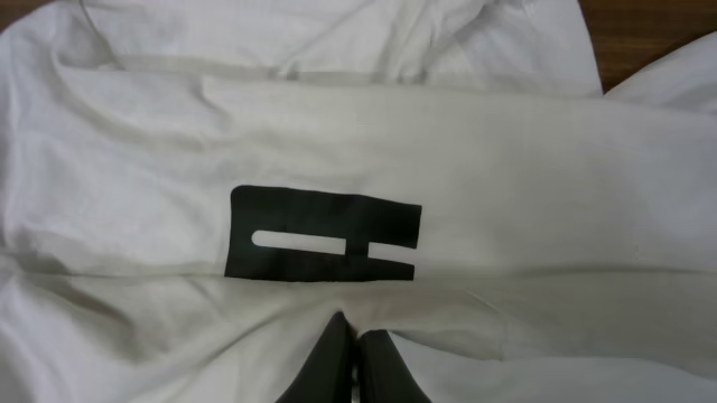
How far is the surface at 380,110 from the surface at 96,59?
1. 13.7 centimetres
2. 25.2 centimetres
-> 1
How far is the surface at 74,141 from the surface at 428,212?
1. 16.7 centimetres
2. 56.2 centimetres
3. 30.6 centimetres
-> 1
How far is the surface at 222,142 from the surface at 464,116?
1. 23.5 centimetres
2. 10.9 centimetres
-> 2
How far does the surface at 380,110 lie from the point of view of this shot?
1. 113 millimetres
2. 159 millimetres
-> 2
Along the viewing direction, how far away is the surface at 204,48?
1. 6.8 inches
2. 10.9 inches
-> 1
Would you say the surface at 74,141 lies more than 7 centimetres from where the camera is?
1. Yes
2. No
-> 1
